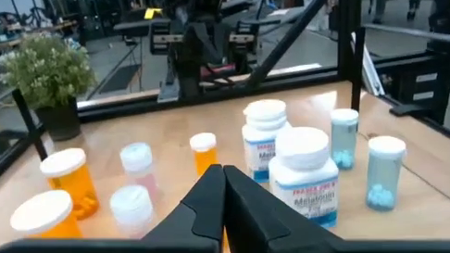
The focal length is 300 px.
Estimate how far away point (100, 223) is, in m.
0.311
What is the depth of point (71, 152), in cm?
32.0
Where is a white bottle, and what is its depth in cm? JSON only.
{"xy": [304, 169], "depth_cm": 22.2}
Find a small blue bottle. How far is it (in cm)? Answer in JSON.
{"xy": [344, 116], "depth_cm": 30.1}
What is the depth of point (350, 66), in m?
0.669
